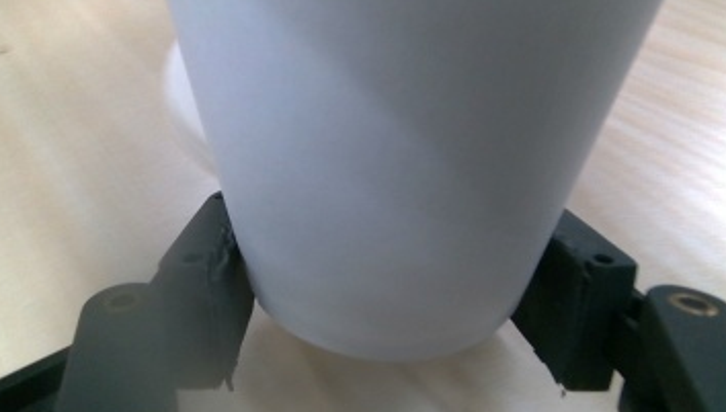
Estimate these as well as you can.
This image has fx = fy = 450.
What depth does the camera see the held cup at (394,138) at?
[1] 8 cm
[2] 1 cm
[3] 4 cm
[4] 2 cm
3
Would you say pixel (31,359) or pixel (497,150) is farther from the camera?
[1] pixel (497,150)
[2] pixel (31,359)
2
Has pixel (439,308) got more than 11 cm of space between it and the camera?
[1] Yes
[2] No
2
Where along the depth axis is pixel (581,408), counting from the camera?
[1] 11 cm
[2] 19 cm
1
Range to pixel (48,238)?
[1] 6 cm
[2] 27 cm
[3] 12 cm
3
Which is farther away in this picture, pixel (247,281) or pixel (17,181)?
[1] pixel (247,281)
[2] pixel (17,181)
2
